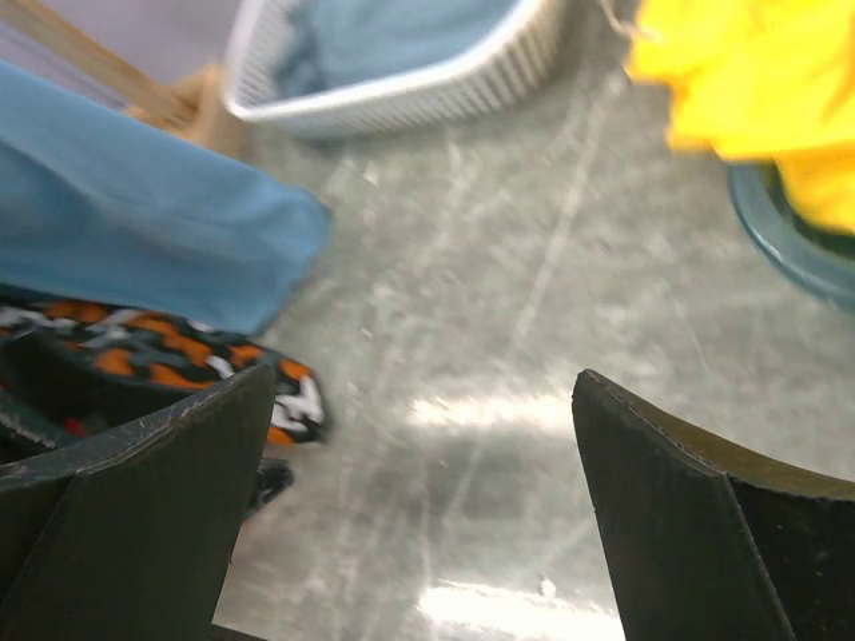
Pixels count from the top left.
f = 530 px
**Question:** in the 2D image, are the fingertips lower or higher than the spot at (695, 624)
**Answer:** Higher.

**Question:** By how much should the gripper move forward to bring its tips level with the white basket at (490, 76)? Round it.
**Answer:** 30 centimetres.

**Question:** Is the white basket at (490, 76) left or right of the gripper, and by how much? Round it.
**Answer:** 4 centimetres to the right.

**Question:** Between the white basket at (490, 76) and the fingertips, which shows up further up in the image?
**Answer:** The white basket at (490, 76).

